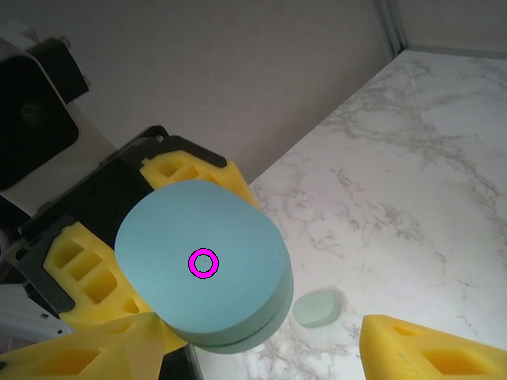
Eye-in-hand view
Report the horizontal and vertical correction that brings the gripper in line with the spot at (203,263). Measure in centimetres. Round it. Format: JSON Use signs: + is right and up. {"right_cm": -2, "up_cm": 2}
